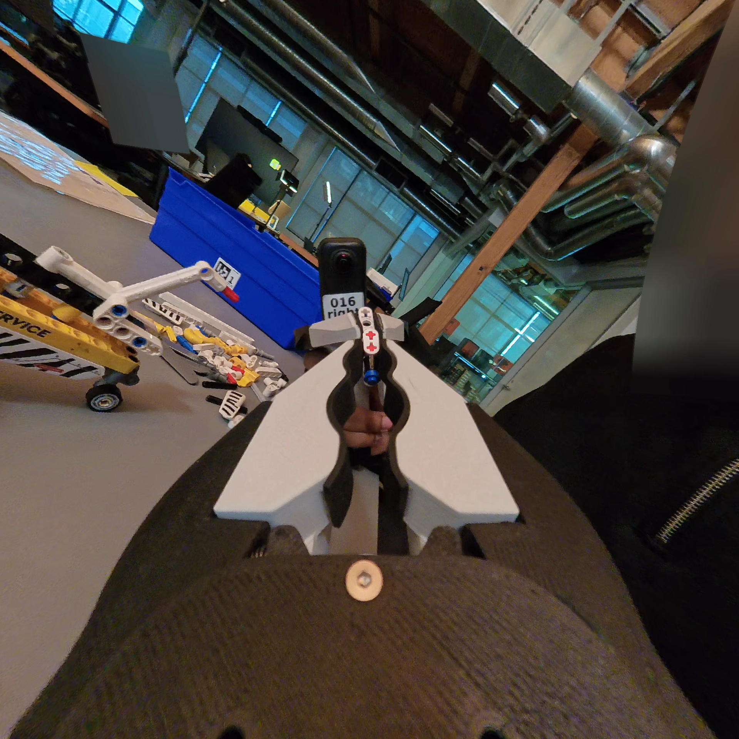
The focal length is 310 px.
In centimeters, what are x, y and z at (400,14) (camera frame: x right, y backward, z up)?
(30.7, -311.3, 356.1)

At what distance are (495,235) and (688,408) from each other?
288.9 centimetres

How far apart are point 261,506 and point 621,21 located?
12.608 ft

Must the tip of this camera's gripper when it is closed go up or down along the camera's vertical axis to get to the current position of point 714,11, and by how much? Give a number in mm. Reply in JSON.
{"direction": "up", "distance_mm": 1875}

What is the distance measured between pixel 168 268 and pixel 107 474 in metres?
0.348

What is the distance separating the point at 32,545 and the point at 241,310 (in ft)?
1.193

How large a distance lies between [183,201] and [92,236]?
5.02 inches

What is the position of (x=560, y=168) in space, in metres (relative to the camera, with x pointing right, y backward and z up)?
(1.579, -2.557, 1.662)

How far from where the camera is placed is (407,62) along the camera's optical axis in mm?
3632

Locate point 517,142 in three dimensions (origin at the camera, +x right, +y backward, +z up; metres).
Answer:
(1.653, -3.454, 2.532)

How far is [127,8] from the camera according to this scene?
484.5 centimetres

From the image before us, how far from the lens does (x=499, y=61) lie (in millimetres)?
2157

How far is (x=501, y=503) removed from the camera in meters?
0.066

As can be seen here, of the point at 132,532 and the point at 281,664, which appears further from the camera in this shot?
the point at 132,532

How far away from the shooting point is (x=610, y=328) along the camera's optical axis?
2751 millimetres

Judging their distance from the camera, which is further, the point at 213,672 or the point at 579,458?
the point at 579,458

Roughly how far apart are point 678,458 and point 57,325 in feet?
1.192

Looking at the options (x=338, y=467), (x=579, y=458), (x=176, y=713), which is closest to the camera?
(x=176, y=713)

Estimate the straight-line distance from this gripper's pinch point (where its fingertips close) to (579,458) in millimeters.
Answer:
234

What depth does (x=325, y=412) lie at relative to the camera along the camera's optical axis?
90 mm

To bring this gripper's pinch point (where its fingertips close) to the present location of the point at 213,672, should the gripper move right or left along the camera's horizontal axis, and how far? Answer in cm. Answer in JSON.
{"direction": "left", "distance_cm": 2.1}

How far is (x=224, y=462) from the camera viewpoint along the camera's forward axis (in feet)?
0.245

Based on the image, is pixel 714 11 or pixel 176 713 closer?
pixel 176 713

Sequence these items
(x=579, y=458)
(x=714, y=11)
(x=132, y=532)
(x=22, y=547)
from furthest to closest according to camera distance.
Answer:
(x=714, y=11) → (x=579, y=458) → (x=132, y=532) → (x=22, y=547)

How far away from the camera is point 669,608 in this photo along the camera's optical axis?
180mm

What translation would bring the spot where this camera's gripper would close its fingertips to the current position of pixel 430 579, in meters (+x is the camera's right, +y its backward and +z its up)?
(0.010, 0.102, -0.048)

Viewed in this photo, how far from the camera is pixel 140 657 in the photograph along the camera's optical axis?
0.042m
